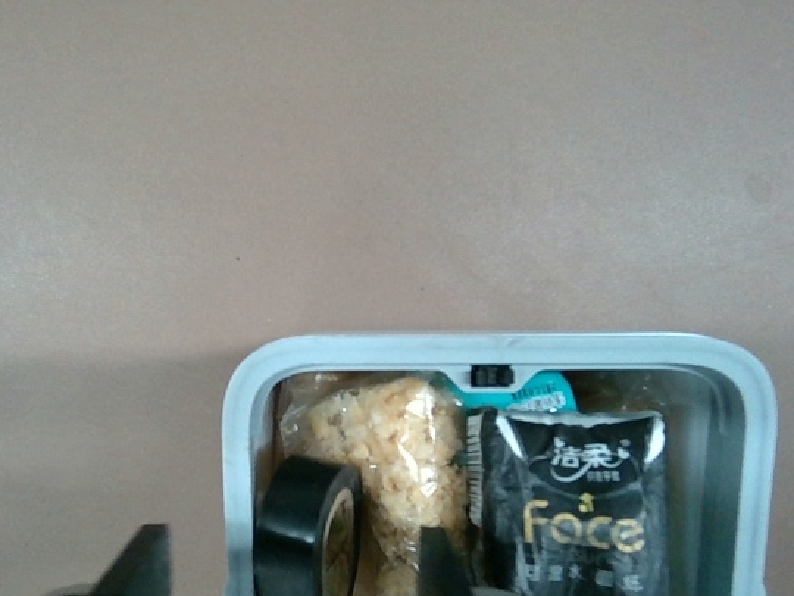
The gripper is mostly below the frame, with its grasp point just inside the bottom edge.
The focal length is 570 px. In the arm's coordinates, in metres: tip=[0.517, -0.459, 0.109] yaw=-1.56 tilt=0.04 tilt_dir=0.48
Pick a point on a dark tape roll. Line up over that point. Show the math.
Dark tape roll: pixel (309, 515)
Where the gripper would land: (292, 575)
Offset right in the image ≈ 0.005 m
Offset up in the image ≈ 0.020 m
Image right, in the arm's axes = (cos(yaw), sin(yaw)) = (cos(-1.56), sin(-1.56)) = (0.011, -1.000)
Image up, in the arm's axes = (-sin(yaw), cos(yaw)) = (1.000, 0.011)
Move = offset right × image right + offset up × image up = 0.005 × (0.011, -1.000) + 0.020 × (1.000, 0.011) = (0.020, -0.005) m
Goal = tip + move = (0.517, -0.459) + (0.020, -0.005) = (0.537, -0.464) m
Distance to move = √(0.020² + (-0.005)²) = 0.021 m
Already lined up (within 0.02 m)? 0.021 ≥ 0.02, so no
